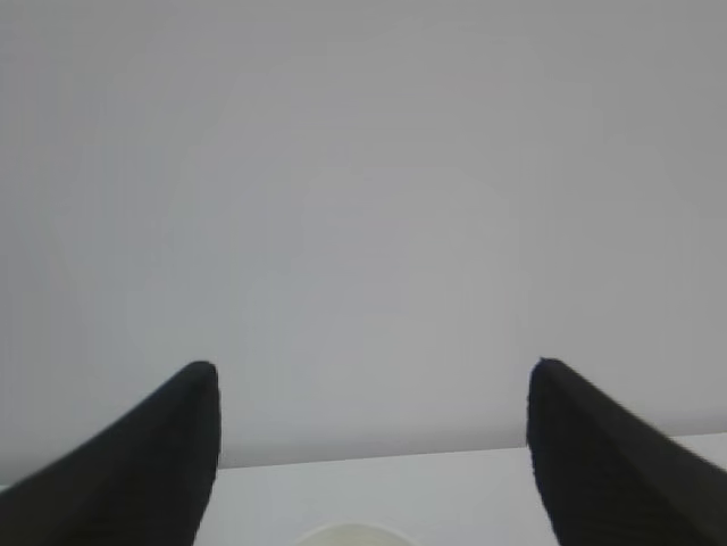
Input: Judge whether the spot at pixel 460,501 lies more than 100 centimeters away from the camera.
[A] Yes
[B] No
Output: B
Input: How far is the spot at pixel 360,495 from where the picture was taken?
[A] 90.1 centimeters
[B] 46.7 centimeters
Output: B
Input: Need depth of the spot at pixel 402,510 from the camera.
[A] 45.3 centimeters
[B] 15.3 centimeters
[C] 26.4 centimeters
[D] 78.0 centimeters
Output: A
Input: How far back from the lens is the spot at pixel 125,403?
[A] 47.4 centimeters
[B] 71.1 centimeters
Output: A
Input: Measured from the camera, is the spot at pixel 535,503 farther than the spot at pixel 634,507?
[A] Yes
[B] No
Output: A
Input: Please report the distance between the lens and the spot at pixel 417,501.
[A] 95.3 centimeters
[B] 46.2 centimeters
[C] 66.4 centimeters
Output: B
